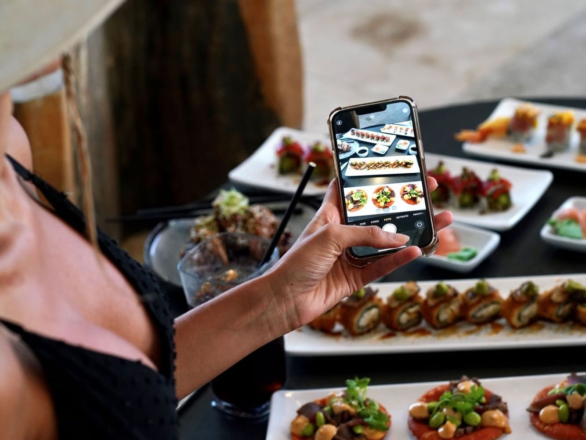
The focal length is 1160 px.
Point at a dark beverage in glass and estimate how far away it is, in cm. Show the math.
Position in the image: (251, 381)
Opposite edges: (223, 410), (284, 346)
Size in pixels = √((284 − 223)² + (410 − 346)²) = 88 px
Physical size ≈ 8.7 cm
Distance from the camera = focal length × physical size ÷ size in pixels = 1160 × 8.7 ÷ 88 = 114.7 cm
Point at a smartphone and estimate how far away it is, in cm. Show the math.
Position in the image: (382, 173)
Opposite edges: (367, 103), (399, 249)
Size in pixels = √((399 − 367)² + (249 − 103)²) = 149 px
Physical size ≈ 14.5 cm
Distance from the camera = focal length × physical size ÷ size in pixels = 1160 × 14.5 ÷ 149 = 112.9 cm
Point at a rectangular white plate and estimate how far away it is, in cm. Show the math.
Position in the image: (519, 190)
Opposite edges: (428, 169), (540, 198)
Size in pixels = √((540 − 428)² + (198 − 169)²) = 116 px
Physical size ≈ 15.6 cm
Distance from the camera = focal length × physical size ÷ size in pixels = 1160 × 15.6 ÷ 116 = 156.0 cm
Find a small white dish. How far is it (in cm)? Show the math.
Position in the image: (467, 241)
Opposite edges: (430, 265), (498, 234)
Size in pixels = √((498 − 430)² + (265 − 234)²) = 75 px
Physical size ≈ 9.1 cm
Distance from the camera = focal length × physical size ÷ size in pixels = 1160 × 9.1 ÷ 75 = 140.7 cm
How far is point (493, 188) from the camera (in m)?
1.538
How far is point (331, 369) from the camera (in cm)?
122.2
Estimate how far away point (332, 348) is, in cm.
122.2
